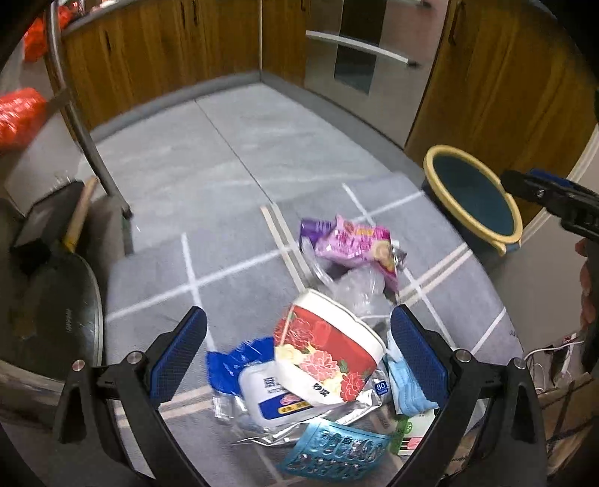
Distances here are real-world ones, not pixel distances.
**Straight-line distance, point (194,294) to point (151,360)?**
192 millimeters.

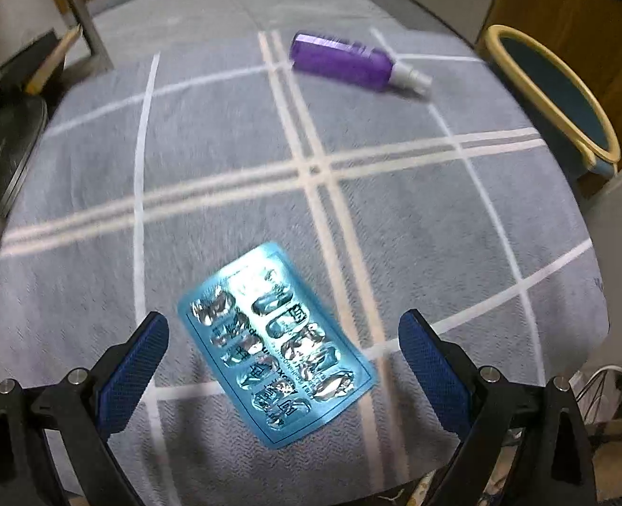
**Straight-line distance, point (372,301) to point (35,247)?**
249 millimeters.

